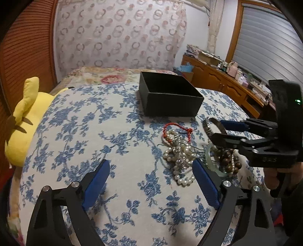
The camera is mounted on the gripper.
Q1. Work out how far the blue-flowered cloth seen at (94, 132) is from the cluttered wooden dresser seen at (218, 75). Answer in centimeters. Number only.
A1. 170.9

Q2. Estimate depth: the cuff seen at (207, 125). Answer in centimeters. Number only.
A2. 16.0

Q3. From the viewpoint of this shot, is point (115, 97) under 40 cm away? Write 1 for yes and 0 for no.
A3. 1

